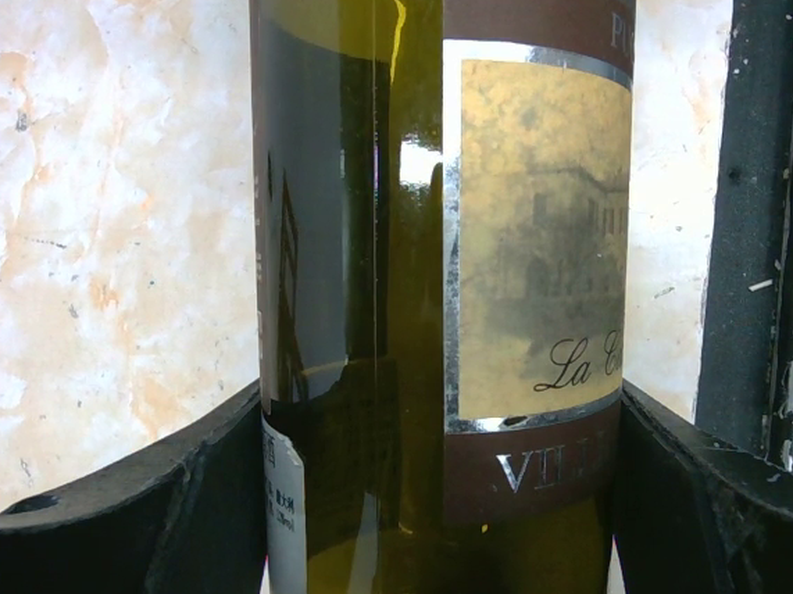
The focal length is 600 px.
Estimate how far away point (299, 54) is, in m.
0.09
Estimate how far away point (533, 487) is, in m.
0.10
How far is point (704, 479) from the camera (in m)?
0.09
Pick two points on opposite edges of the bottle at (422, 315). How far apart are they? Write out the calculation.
Physical span ≈ 6.4 cm
Endpoints: (259, 315), (624, 315)
Span in pixels = 624 - 259 = 365 px
